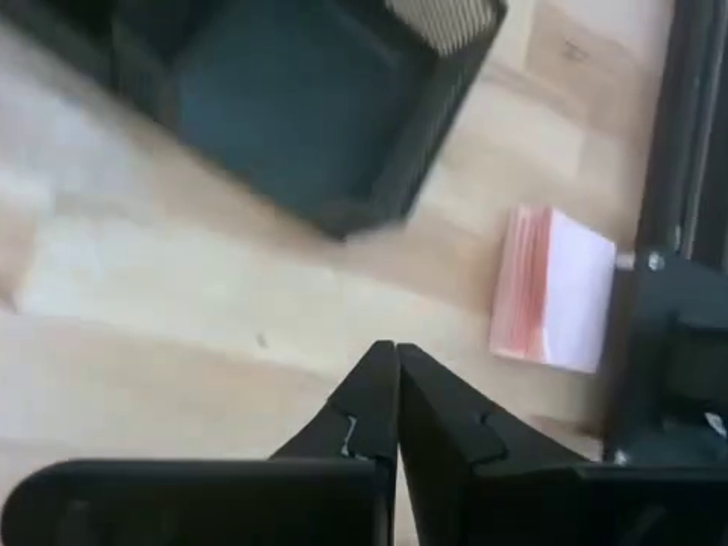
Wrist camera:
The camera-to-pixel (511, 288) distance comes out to 25 cm.
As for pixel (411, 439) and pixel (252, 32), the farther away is pixel (252, 32).
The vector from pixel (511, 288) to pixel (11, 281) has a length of 21 cm.
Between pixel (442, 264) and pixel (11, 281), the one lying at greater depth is pixel (442, 264).
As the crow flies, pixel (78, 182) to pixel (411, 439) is 15 cm.
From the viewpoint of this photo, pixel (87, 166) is 17 cm away.
